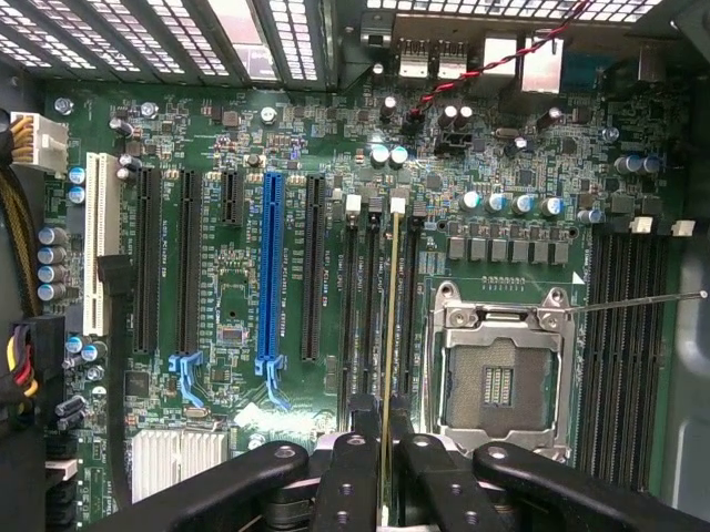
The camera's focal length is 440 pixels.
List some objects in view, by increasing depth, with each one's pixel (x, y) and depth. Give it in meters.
- black flat cable: [115, 272], 0.199 m
- white expansion slot: [102, 185], 0.202 m
- black expansion slot: [415, 223], 0.206 m
- blue expansion slot: [269, 362], 0.209 m
- black expansion slot: [232, 200], 0.209 m
- black expansion slot: [315, 184], 0.210 m
- green motherboard: [263, 231], 0.211 m
- black expansion slot: [190, 181], 0.211 m
- black expansion slot: [148, 228], 0.213 m
- black memory slot: [351, 235], 0.214 m
- black expansion slot: [369, 324], 0.219 m
- black expansion slot: [622, 350], 0.223 m

